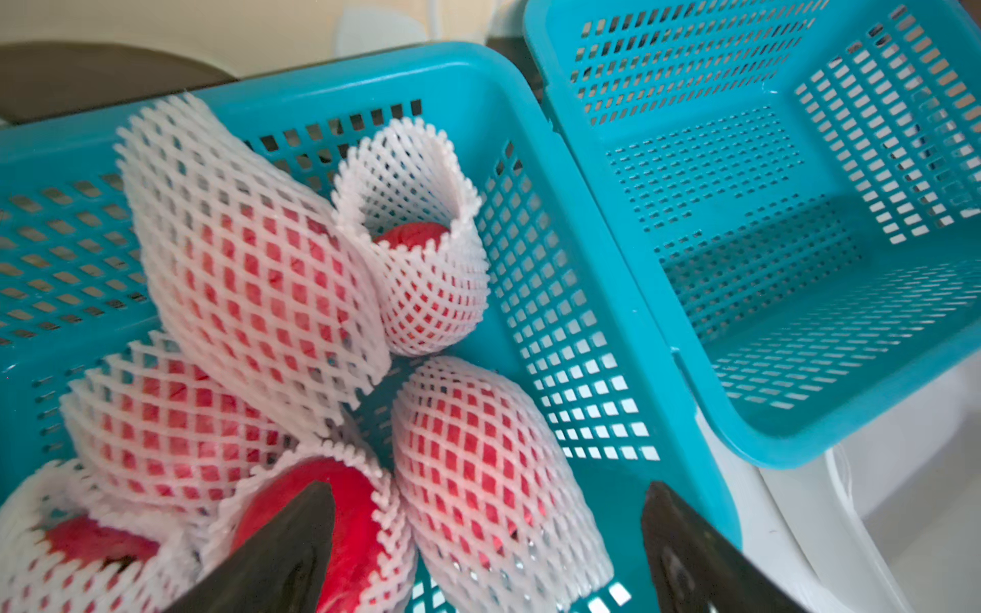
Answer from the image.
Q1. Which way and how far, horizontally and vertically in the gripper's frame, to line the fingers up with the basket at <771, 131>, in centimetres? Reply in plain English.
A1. To line the gripper up with the basket at <771, 131> in its own frame, it should move 28.6 cm to the right and 7.9 cm up.

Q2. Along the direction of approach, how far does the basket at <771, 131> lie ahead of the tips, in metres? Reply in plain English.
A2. The fingertips would draw level with the basket at <771, 131> after a forward move of 0.319 m.

